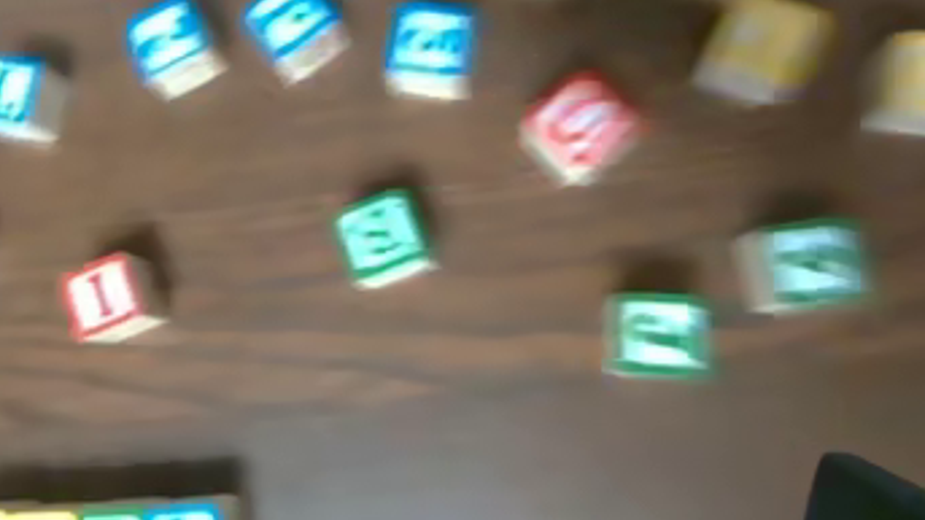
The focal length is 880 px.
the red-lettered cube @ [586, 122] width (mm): 41
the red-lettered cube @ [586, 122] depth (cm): 34
